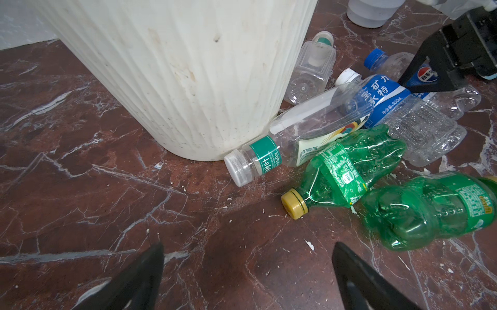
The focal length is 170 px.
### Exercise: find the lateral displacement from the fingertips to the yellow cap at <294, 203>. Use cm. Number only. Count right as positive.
5.4

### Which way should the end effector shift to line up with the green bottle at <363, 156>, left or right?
right

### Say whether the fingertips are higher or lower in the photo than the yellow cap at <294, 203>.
lower

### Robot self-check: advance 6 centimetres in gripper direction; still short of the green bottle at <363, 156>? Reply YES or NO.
YES

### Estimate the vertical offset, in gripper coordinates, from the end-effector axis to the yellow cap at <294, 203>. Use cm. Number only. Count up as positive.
-4.6

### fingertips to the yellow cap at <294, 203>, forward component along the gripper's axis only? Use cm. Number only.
8.9

